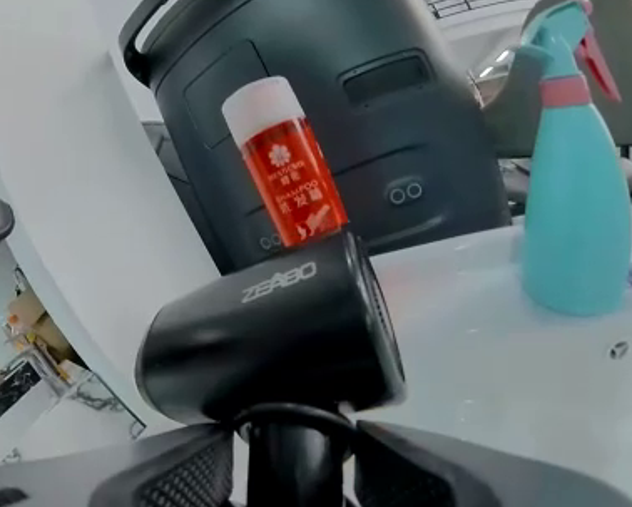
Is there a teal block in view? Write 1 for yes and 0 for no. 0
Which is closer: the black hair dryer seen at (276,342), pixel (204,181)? black hair dryer seen at (276,342)
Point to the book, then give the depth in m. Not visible
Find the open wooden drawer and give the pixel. Open wooden drawer not visible
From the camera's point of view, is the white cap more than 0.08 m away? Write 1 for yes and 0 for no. 1
